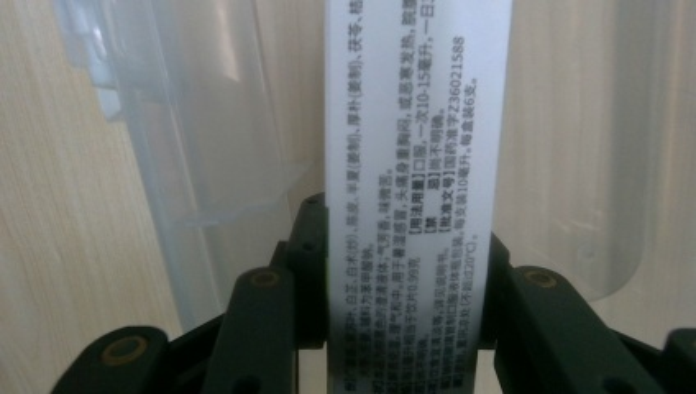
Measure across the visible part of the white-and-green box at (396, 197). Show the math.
True span ≈ 3.1 cm
Edges: (325, 197), (493, 197)
Apparent span = 493 - 325 = 168 px
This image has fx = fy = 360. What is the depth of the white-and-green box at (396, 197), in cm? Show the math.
Depth = focal length * true span / apparent span = 360 * 3.1 / 168 = 6.6 cm
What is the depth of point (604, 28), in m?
0.161
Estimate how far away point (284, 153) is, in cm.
17.5
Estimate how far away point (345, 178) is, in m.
0.062
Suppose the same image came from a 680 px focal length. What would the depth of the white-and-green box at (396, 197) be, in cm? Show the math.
Depth = focal length * true span / apparent span = 680 * 3.1 / 168 = 12.5 cm
